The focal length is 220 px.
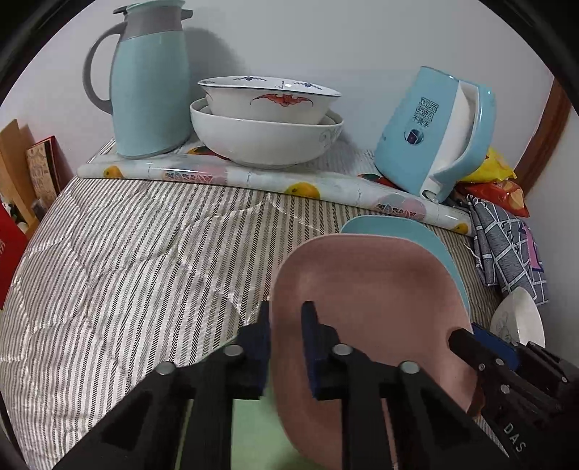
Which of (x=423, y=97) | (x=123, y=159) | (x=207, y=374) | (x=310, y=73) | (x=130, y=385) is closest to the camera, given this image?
(x=207, y=374)

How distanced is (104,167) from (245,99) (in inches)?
8.25

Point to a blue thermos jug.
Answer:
(148, 80)

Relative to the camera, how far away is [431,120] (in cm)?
20.7

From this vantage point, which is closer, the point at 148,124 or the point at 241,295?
the point at 241,295

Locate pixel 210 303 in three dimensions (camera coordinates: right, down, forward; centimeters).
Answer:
(-5.9, 4.0, 16.4)

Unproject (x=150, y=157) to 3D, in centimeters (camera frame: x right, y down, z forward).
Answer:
(-18.7, -12.9, 24.5)

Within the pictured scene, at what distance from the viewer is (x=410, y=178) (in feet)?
0.88

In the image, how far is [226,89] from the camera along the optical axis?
16.8 cm

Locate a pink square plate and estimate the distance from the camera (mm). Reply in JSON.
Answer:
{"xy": [373, 307], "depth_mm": 150}

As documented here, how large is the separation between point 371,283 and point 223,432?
14.1 centimetres

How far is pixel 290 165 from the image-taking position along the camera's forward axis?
0.24 meters

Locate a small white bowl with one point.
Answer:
(521, 315)

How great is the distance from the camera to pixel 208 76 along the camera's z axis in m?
0.27

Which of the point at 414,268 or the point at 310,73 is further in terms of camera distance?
the point at 310,73

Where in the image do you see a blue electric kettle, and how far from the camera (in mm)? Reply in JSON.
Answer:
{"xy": [434, 134], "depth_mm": 213}

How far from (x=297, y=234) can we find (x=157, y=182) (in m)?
0.18

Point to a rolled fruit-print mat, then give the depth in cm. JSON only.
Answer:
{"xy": [253, 177], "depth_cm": 22.8}

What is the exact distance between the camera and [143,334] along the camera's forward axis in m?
0.14

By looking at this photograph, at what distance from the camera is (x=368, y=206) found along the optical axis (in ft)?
0.81

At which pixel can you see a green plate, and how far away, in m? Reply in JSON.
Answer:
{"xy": [253, 427], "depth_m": 0.112}

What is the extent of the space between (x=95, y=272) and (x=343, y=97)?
0.43 m

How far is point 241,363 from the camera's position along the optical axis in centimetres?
7.4
